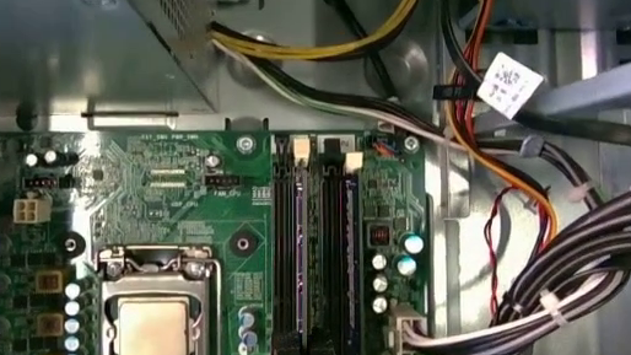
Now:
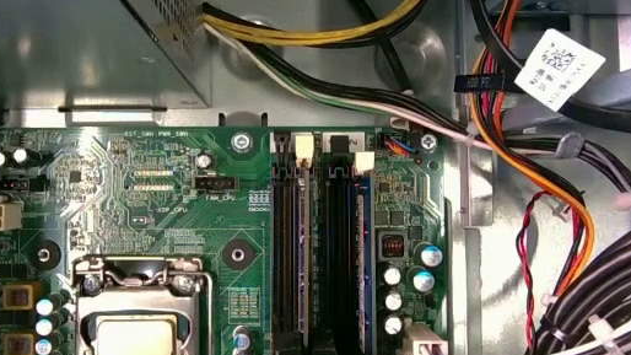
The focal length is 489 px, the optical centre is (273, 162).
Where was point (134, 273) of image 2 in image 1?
[151, 260]
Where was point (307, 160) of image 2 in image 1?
[304, 160]
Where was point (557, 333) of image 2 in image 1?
[516, 306]
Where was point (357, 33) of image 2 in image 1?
[348, 49]
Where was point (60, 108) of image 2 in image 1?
[83, 114]
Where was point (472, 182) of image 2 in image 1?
[450, 179]
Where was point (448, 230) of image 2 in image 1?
[430, 221]
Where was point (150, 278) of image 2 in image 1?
[165, 264]
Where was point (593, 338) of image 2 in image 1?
[543, 308]
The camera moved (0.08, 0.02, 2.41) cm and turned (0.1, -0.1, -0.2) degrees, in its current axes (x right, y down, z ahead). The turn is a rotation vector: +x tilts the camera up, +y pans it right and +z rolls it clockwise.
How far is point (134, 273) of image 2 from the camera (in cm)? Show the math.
In image 1: (151, 260)
Lens distortion: small
Corrected for the turn = (151, 260) rotated by (-0.1, 0.1, 0.2) degrees = (152, 260)
Disparity in x = 152 - 134 = 18 px
Pixels from centre = 152 - 273 = -121 px
Depth = (focal length × move right - pixels from centre × move ahead) / disparity = (489 × 0.08 - (-121) × 2.41) / 18 = (39.12 - (-291.61)) / 18 = 330.73 / 18 = 18.4 cm
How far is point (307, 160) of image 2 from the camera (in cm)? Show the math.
In image 1: (304, 160)
Lens distortion: small
Corrected for the turn = (304, 160) rotated by (-0.1, 0.1, 0.2) degrees = (305, 161)
Disparity in x = 305 - 307 = -2 px, too small to triangulate
Depth by eye ≈ 17.5 cm
